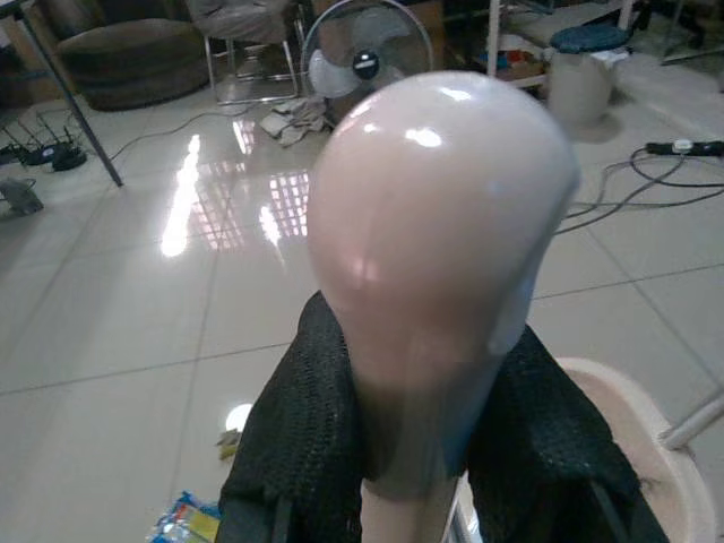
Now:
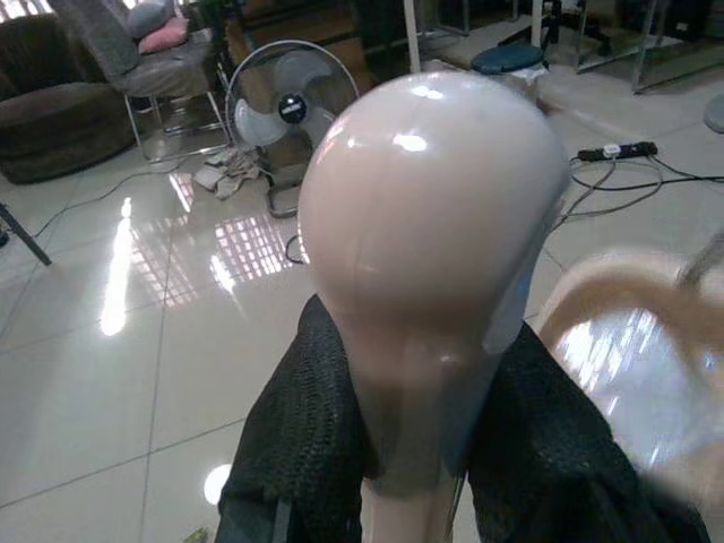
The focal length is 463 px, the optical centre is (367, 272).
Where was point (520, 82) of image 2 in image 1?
[598, 64]
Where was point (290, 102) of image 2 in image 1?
[364, 58]
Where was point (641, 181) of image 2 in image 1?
[708, 181]
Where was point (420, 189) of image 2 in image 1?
moved
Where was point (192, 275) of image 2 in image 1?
[250, 212]
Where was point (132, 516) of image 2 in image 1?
[177, 410]
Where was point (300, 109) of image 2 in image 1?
[373, 65]
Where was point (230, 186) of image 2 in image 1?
[293, 134]
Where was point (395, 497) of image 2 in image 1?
on the gripper
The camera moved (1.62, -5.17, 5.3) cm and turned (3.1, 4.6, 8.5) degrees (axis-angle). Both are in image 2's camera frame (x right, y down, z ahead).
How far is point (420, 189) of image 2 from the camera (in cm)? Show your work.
Same point in image 1: it moved, so can't triangulate
Depth by eye ≈ 6.0 cm
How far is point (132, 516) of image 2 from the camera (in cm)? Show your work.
Same point in image 1: (177, 410)
Lens distortion: small
Corrected for the turn = (177, 410) rotated by (-3.1, -4.6, -8.5) degrees = (154, 474)
Shift in y = 474 − 516 = -42 px
Pixels from centre = 474 − 272 = 202 px
Depth = (focal length × move down − pixels from centre × move ahead) ÷ shift = (463 × (-5.17) − 202 × 5.3) ÷ (-42) = (-2393.71 − 1070.6) ÷ (-42) = -3464.31 ÷ (-42) = 82.5 cm
